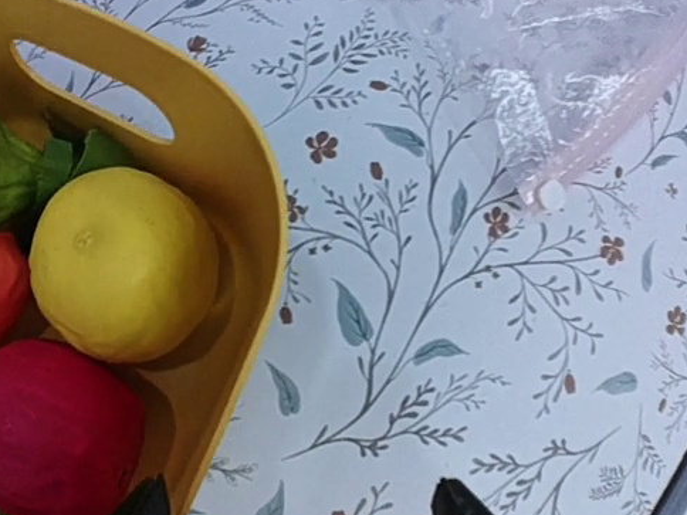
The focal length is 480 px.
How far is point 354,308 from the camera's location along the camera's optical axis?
222 millimetres

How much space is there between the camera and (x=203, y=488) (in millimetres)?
199

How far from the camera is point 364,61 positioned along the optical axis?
0.248 metres

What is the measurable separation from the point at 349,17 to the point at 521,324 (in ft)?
0.624

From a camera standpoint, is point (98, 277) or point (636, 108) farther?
point (636, 108)

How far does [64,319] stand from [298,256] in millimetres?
110

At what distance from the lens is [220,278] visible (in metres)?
0.198

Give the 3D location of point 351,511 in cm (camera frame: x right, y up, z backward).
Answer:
(0.5, -11.8, -20.4)

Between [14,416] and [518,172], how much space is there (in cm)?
24.8

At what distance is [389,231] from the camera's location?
0.757 feet

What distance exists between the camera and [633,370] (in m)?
0.231

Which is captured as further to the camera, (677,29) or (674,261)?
(677,29)

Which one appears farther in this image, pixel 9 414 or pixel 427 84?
pixel 427 84

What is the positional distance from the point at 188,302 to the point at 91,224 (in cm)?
4.5

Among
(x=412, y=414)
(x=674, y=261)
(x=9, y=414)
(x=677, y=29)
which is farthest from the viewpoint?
(x=677, y=29)

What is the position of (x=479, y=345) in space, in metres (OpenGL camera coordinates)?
(0.066, -0.042, -0.225)

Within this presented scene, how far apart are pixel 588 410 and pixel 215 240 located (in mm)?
204

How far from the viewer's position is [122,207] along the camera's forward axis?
152 mm

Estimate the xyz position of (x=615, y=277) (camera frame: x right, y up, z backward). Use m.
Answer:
(0.151, -0.011, -0.240)

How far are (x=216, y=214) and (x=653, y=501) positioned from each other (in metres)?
0.284

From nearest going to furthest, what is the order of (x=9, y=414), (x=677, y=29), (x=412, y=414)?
1. (x=9, y=414)
2. (x=412, y=414)
3. (x=677, y=29)

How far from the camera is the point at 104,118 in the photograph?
6.71 inches

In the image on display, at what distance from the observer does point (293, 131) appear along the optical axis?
23.6cm
